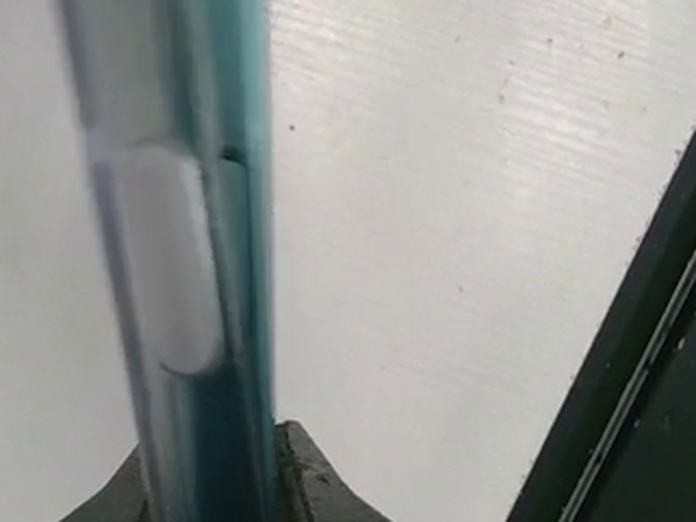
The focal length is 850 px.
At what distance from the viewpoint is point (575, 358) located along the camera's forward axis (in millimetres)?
382

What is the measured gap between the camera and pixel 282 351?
0.36m

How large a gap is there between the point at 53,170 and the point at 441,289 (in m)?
0.17

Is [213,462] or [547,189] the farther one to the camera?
[547,189]

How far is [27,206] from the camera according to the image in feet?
1.11

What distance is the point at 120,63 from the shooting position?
2.55 inches

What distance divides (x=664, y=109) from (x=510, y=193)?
0.223 feet

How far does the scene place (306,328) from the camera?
364 mm

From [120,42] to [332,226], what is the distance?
293mm

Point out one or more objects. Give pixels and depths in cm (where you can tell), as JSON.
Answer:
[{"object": "teal phone", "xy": [237, 68], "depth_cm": 6.8}, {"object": "clear case", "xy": [155, 271]}]

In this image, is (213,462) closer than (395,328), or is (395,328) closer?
(213,462)

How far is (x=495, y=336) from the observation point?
375mm

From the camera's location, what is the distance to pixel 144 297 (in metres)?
0.07

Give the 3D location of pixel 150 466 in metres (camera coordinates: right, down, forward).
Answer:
(-0.019, 0.020, 0.078)

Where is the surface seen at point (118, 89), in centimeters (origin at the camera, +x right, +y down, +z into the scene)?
(-1.8, -1.3, 6.6)

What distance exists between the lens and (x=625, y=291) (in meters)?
0.38

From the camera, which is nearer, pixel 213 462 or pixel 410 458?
pixel 213 462

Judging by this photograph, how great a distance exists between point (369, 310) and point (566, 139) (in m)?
0.10
